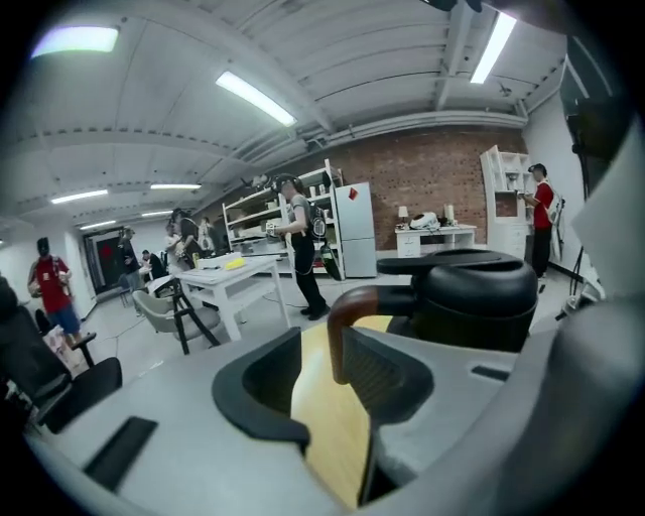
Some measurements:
### what is distance of the spot at (266, 190) to the camera
a: 1.8 metres
b: 2.9 metres
b

### depth of the spot at (358, 115)
a: 2.2 metres
b: 4.4 metres
a

### camera to the spot at (379, 134) distance pls
a: 6.5 metres
b: 2.4 metres
c: 3.9 metres
b

